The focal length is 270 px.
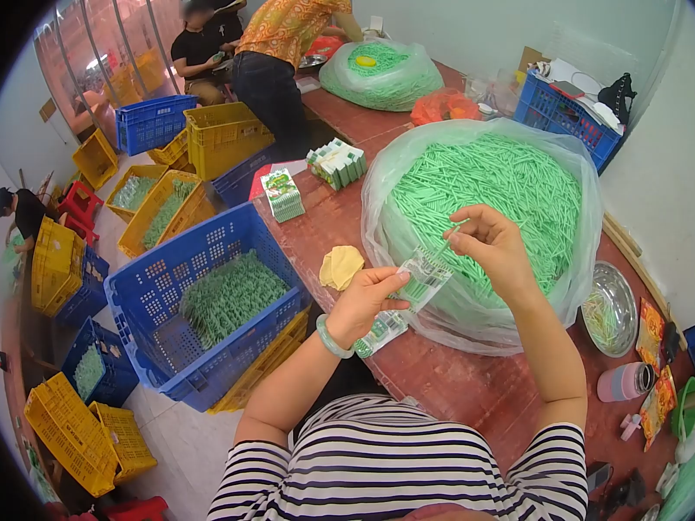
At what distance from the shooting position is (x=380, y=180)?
0.508 metres

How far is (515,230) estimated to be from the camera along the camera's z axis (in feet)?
0.854

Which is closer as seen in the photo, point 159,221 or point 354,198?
point 354,198

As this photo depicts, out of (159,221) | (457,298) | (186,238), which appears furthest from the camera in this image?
(159,221)

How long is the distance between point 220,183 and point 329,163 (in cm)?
97.0

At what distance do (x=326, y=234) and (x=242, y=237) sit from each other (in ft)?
1.552

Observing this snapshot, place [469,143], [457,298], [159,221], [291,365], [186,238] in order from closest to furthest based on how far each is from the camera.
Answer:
[291,365], [457,298], [469,143], [186,238], [159,221]

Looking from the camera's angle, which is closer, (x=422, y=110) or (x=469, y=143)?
(x=469, y=143)

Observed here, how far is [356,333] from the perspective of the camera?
0.349m

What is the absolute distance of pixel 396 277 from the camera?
35.5cm

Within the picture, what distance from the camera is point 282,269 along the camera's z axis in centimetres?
92.0

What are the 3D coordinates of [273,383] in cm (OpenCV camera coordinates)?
(-10.5, 16.8, 33.1)

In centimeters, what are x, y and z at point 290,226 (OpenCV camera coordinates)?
(-13.5, -8.0, 61.9)

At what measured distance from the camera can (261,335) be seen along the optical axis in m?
0.656

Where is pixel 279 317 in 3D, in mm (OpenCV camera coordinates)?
(-184, 151, 685)

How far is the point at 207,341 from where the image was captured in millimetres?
750

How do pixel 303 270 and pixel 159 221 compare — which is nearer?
pixel 303 270

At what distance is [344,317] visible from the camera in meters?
0.335

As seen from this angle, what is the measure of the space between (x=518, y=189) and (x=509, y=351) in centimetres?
33.8

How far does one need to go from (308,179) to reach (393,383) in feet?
1.751

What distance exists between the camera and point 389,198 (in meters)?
0.509

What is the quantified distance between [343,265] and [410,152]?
27.7cm

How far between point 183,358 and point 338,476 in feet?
2.496
